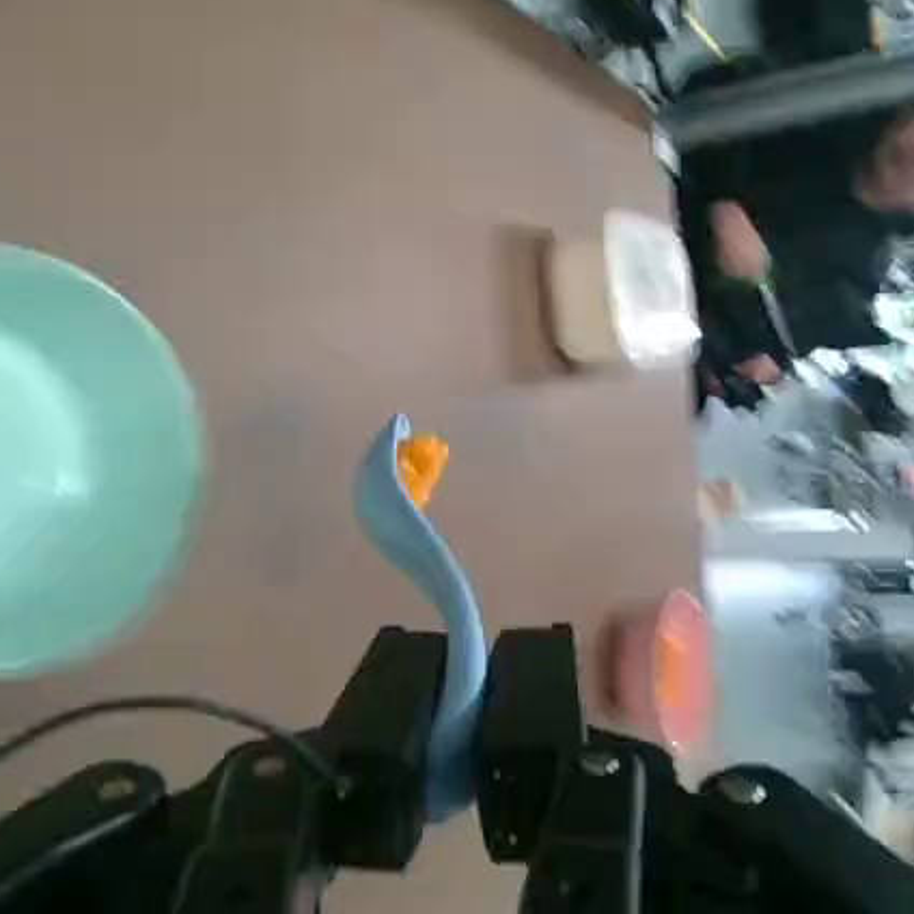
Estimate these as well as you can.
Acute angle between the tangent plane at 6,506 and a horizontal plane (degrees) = 2 degrees
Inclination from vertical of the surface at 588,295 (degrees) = 8 degrees
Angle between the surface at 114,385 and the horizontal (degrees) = 72 degrees
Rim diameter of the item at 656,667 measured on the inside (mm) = 127 mm
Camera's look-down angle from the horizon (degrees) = 32 degrees
